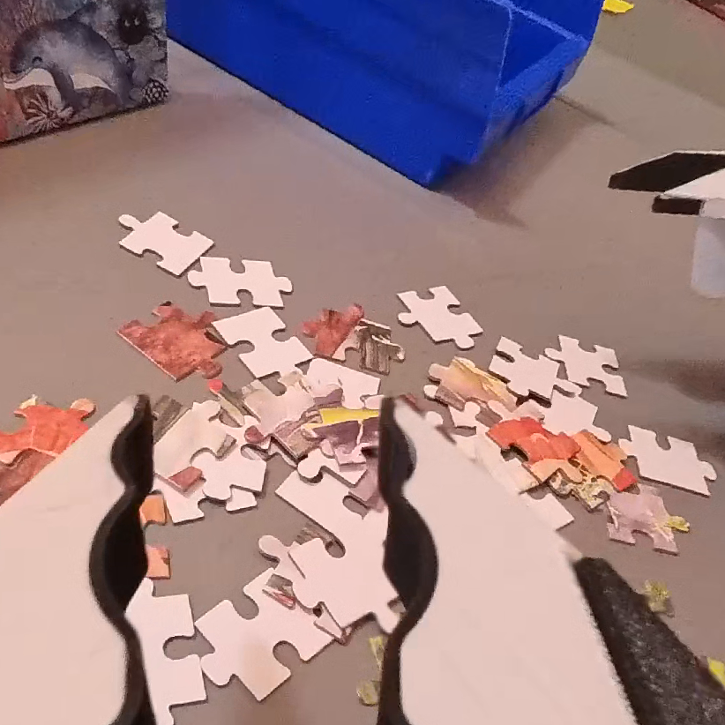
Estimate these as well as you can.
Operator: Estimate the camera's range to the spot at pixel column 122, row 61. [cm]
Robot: 38.4 cm.
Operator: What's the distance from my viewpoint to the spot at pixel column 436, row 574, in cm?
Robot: 9.1 cm.
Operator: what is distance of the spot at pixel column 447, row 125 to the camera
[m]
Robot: That's 0.421 m.
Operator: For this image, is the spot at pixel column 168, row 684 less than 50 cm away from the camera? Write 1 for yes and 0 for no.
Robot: 1
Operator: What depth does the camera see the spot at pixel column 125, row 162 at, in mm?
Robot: The spot at pixel column 125, row 162 sits about 366 mm away.
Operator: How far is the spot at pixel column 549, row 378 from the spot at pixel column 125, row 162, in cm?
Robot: Somewhere around 23.5 cm.
